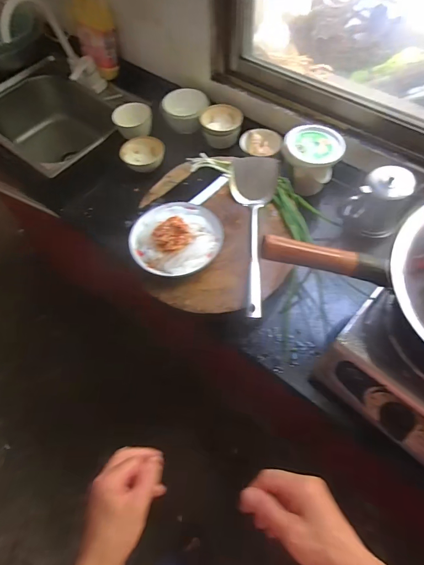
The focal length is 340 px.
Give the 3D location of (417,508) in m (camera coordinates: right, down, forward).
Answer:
(0.629, 0.693, 1.053)

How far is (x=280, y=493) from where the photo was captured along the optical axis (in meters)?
0.355

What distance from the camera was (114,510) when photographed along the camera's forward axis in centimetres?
36.9

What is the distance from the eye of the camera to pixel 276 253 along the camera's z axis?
0.464 m

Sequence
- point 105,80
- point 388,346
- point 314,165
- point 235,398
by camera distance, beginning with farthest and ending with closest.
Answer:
1. point 235,398
2. point 105,80
3. point 314,165
4. point 388,346

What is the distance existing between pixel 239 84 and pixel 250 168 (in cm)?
31.0

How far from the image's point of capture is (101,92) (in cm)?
114.6

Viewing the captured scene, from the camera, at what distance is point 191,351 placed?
169.5 centimetres

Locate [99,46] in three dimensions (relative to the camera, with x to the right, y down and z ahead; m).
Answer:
(-0.362, -0.760, 1.109)

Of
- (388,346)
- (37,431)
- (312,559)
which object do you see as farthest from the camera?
(37,431)

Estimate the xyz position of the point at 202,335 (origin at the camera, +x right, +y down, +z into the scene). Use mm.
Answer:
(-48, 265, 1714)

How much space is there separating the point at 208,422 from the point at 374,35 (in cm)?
163.9

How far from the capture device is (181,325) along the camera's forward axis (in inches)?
66.97

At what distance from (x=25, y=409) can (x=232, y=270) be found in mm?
1134

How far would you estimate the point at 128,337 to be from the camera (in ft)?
5.421

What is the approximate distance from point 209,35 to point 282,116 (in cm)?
28.6

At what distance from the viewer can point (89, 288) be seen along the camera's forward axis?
5.295 feet

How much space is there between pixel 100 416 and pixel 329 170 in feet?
4.311

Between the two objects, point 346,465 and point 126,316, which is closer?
point 346,465

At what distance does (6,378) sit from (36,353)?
17.1 cm

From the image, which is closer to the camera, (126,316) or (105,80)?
(105,80)

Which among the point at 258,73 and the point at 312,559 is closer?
the point at 312,559

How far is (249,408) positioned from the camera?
1564 millimetres
